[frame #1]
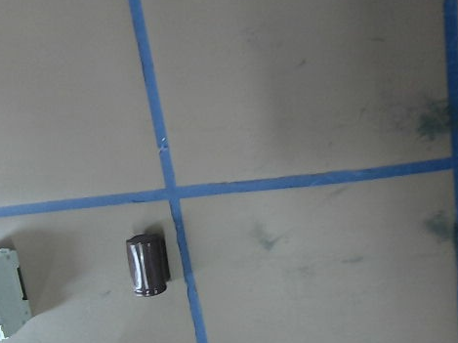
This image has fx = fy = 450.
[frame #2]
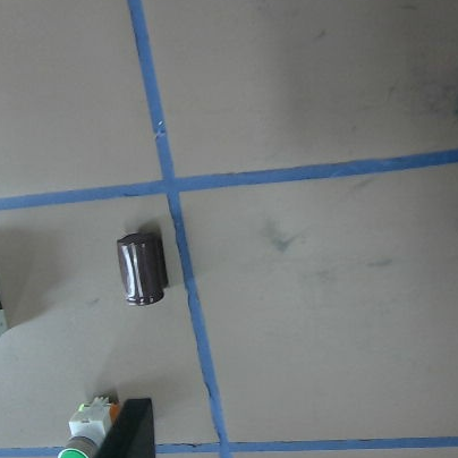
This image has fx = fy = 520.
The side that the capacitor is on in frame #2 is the left.
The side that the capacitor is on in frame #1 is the left.
